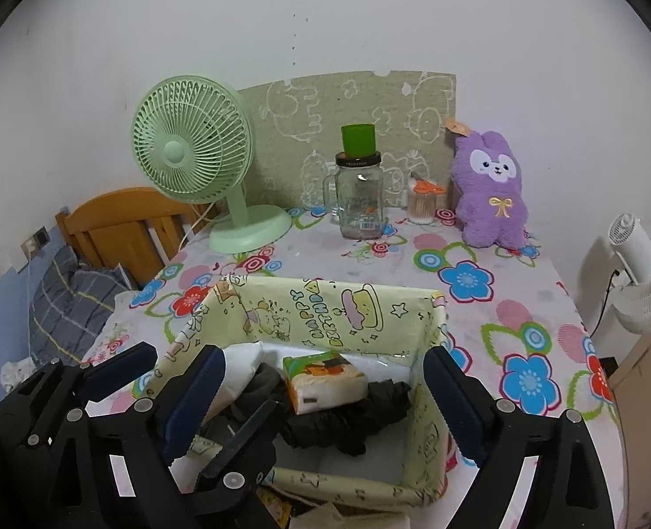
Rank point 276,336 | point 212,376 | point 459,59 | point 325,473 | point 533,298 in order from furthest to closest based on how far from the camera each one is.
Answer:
point 459,59 → point 533,298 → point 276,336 → point 325,473 → point 212,376

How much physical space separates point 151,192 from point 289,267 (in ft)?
1.621

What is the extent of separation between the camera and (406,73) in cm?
38.4

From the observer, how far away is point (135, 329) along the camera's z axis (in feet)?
1.081

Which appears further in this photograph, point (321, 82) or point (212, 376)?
point (321, 82)

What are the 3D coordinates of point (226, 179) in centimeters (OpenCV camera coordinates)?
(-14.6, -12.6, 37.0)

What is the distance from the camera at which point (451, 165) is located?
0.466 metres

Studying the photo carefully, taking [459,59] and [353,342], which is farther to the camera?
[459,59]

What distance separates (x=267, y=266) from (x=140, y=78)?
599mm

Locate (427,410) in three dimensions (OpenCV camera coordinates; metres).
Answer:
(0.065, 0.092, 0.146)

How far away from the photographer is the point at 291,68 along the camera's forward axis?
16.41 inches

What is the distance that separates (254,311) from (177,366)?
0.093 m

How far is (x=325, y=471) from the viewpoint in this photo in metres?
0.167

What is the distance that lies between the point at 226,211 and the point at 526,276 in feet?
2.072

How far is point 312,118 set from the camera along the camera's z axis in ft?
1.556

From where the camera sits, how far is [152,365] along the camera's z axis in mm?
131

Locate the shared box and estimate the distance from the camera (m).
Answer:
(419, 435), 0.146 m
